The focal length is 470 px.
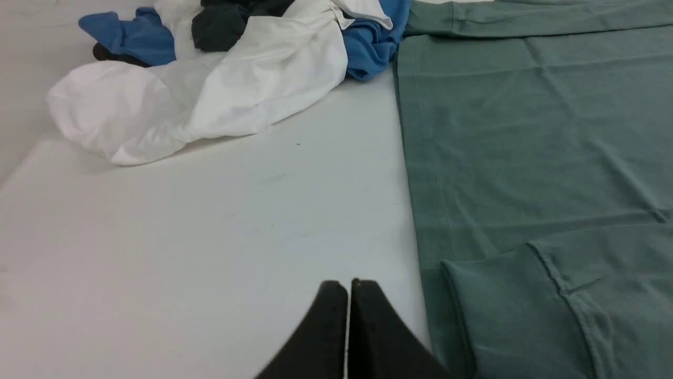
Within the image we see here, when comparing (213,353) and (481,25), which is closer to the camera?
(213,353)

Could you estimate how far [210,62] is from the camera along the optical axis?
49.8 cm

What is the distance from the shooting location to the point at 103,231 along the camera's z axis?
35.6cm

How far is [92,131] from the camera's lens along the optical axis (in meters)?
0.458

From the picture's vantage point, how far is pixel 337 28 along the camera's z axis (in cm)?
49.3

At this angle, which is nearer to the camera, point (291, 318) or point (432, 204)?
point (291, 318)

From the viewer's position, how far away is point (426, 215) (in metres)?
0.328

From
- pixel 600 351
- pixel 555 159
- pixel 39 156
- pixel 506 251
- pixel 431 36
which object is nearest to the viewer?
pixel 600 351

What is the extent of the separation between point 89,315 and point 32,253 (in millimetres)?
89

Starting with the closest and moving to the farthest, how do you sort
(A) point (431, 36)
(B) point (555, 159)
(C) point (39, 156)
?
(B) point (555, 159), (C) point (39, 156), (A) point (431, 36)

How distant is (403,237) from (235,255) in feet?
0.372

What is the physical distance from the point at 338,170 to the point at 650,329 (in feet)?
0.749

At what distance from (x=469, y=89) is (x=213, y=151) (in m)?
0.246

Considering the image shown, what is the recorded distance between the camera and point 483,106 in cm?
42.8

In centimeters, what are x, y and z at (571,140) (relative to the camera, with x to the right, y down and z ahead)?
(18.3, -4.3, 37.5)

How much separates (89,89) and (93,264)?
22.7 cm

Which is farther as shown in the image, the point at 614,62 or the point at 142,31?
the point at 142,31

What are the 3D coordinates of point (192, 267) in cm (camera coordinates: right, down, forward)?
(-9.8, 4.8, 31.6)

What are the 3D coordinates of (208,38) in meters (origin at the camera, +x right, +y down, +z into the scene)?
(-0.142, -0.171, 0.519)

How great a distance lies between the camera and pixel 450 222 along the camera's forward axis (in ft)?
1.047

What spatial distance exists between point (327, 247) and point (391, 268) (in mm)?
46

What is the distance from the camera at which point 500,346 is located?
0.799 feet

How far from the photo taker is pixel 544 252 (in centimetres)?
28.8
